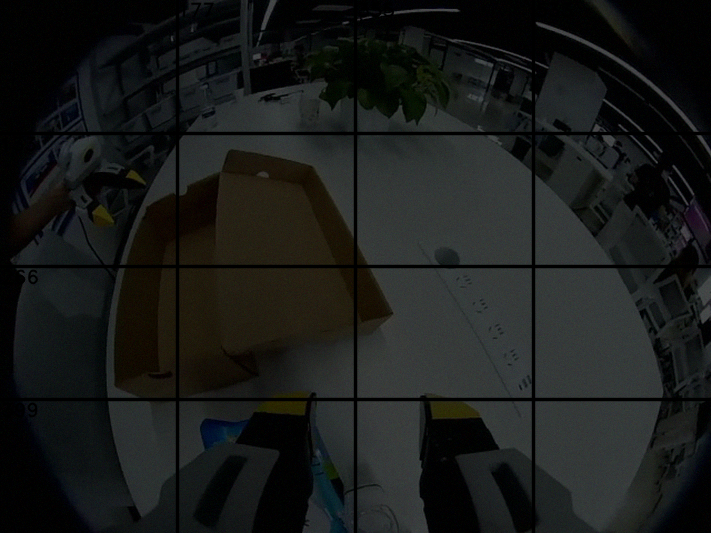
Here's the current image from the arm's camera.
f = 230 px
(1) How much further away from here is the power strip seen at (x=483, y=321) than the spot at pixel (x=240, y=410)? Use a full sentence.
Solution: Along the depth axis, the power strip seen at (x=483, y=321) lies beyond the spot at pixel (x=240, y=410) by 8.2 cm.
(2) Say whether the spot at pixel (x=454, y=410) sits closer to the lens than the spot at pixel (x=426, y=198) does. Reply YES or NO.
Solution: YES
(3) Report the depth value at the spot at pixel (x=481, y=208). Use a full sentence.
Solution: The spot at pixel (x=481, y=208) appears at a camera distance of 42.0 cm.
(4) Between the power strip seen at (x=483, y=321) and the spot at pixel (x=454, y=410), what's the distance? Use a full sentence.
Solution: The actual distance between the power strip seen at (x=483, y=321) and the spot at pixel (x=454, y=410) is close to 23.2 cm.
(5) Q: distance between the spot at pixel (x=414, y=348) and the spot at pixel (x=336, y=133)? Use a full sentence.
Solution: distance from the spot at pixel (x=414, y=348) to the spot at pixel (x=336, y=133) is roughly 59.5 cm
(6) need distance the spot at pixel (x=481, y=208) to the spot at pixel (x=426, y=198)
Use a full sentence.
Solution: Going straight from the spot at pixel (x=481, y=208) to the spot at pixel (x=426, y=198) covers 12.2 cm.
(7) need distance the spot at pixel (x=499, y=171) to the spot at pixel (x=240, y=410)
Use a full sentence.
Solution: The actual distance between the spot at pixel (x=499, y=171) and the spot at pixel (x=240, y=410) is close to 77.0 cm.
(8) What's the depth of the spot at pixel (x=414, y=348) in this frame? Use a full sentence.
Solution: By my estimate, the spot at pixel (x=414, y=348) is 26.1 cm from the camera.
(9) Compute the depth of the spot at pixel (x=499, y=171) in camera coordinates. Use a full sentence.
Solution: The distance between the lens and the spot at pixel (x=499, y=171) is 53.7 cm.
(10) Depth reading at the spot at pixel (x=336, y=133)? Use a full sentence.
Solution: The z-distance from the camera to the spot at pixel (x=336, y=133) is 55.6 cm.
